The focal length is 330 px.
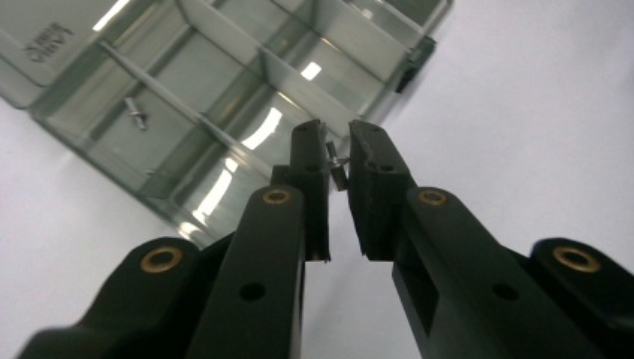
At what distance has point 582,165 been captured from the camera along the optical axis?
0.22m

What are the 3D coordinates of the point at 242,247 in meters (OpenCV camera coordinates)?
(-0.015, 0.013, 0.064)

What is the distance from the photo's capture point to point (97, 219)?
187 millimetres

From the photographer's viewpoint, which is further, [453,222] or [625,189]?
[625,189]

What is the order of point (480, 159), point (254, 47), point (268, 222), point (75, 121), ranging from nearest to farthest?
point (268, 222) < point (254, 47) < point (75, 121) < point (480, 159)

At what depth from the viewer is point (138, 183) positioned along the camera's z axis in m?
0.19

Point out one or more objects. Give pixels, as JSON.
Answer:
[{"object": "small metal screw", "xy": [337, 168]}]

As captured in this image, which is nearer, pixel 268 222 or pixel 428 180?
pixel 268 222

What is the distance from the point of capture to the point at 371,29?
0.18 metres

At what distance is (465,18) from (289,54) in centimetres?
12.9

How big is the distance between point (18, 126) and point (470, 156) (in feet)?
0.92

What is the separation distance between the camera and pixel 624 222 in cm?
22.2

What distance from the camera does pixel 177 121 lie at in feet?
0.65

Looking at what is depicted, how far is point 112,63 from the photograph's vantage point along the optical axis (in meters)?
0.20

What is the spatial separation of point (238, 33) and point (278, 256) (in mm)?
147

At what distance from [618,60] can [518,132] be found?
0.338ft

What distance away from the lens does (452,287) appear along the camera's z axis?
0.06 meters

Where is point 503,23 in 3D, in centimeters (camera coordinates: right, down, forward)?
(13.4, -11.3, 23.2)
